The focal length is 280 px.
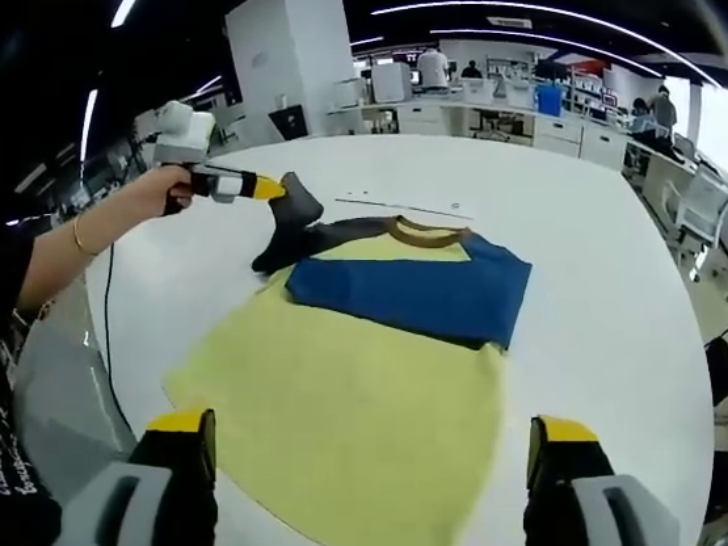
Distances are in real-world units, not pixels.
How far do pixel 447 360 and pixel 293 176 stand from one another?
0.300 metres

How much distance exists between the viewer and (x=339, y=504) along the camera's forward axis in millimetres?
161

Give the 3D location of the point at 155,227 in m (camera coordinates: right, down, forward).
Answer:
(-0.740, -0.173, 0.770)

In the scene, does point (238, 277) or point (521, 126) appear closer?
point (238, 277)

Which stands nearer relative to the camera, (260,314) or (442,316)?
(442,316)

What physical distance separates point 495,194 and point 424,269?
0.290 metres

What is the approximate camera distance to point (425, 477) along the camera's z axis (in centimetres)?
17.0

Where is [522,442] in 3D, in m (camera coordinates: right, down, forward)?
(0.134, 0.141, 0.172)

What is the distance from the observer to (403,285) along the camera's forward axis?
0.338 m

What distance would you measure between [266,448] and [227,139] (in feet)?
21.528

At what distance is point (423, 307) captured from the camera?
11.99 inches

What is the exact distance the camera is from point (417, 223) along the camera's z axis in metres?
0.447

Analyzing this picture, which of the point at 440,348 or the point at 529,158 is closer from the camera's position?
the point at 440,348

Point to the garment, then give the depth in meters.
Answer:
[370, 385], 0.246 meters

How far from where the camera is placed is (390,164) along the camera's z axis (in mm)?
718

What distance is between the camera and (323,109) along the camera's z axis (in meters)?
2.521

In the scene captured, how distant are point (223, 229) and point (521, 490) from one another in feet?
2.288

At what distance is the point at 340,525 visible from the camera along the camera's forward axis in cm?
14.6
